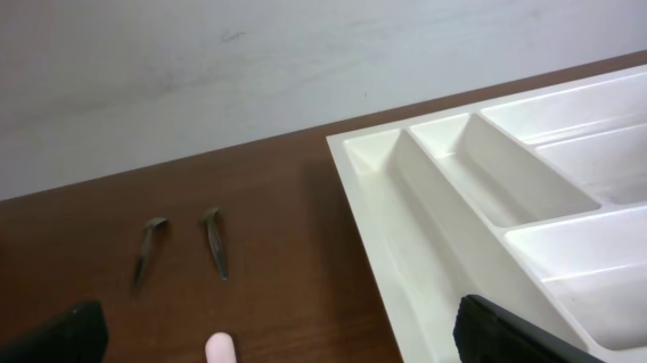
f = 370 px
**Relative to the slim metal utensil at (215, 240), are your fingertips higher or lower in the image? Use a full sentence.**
The fingertips are lower in the image.

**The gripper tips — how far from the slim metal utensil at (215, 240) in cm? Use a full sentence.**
The fingertips are 32.5 centimeters from the slim metal utensil at (215, 240).

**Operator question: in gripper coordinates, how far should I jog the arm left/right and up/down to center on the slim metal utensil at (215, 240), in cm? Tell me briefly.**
Move 7.5 centimeters to the left and 16.2 centimeters down.

